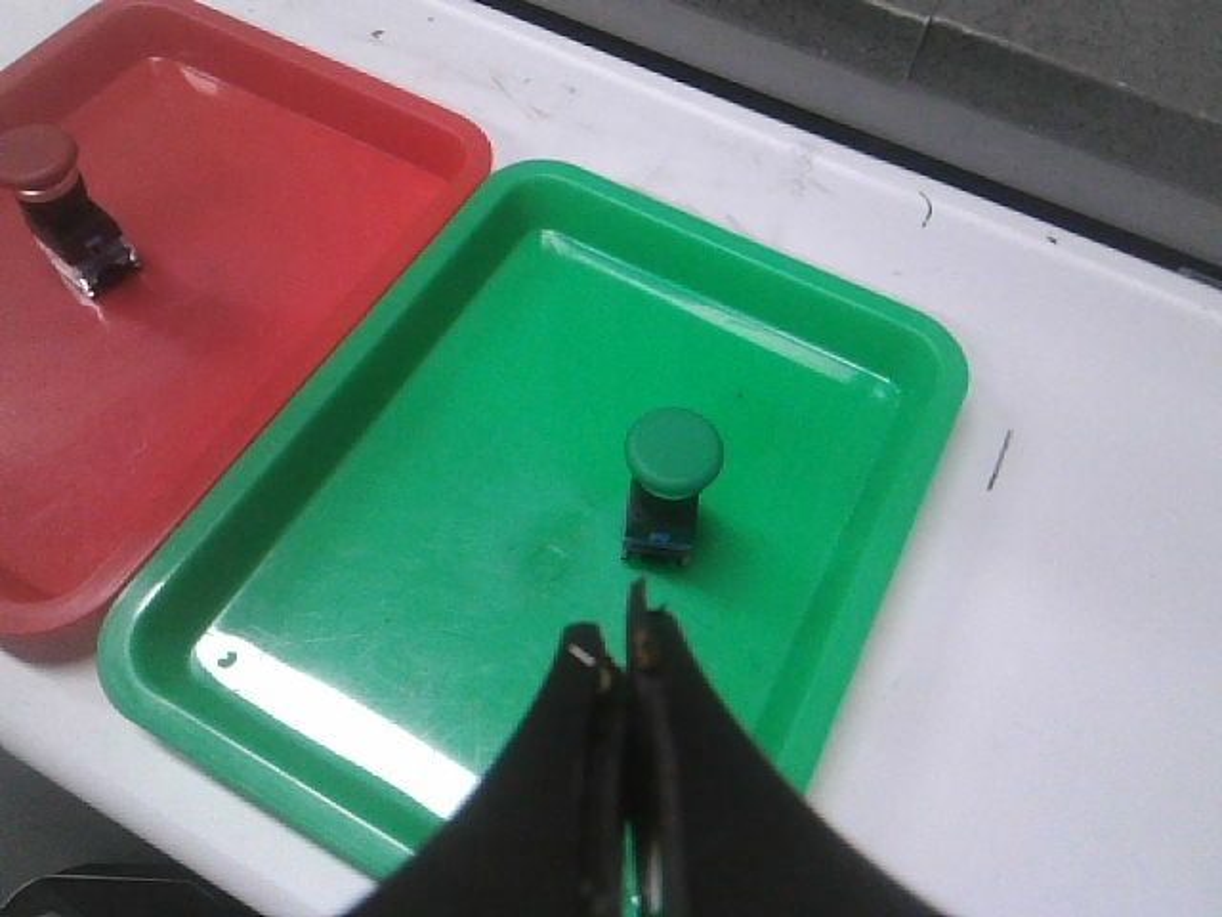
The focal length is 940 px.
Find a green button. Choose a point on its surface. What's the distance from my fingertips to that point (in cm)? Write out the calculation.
Where the fingertips would meet: pixel (629, 694), depth ≈ 11.7 cm
Green button: pixel (673, 447), depth ≈ 35.5 cm
Forward = object depth − fingertip depth = 35.5 − 11.7 = 23.8 cm
Right of the fingertips ≈ 2.3 cm
Down from the fingertips ≈ -2.8 cm
Straight-line distance = √(forward² + right² + down²) = √(23.8² + 2.3² + (-2.8)²) = 24.1 cm
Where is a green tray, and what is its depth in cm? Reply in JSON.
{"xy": [340, 631], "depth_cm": 38.4}
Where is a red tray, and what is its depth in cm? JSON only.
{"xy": [277, 182], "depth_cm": 51.2}
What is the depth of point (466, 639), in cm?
38.7
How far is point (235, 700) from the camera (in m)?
0.365
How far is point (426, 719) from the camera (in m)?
0.368
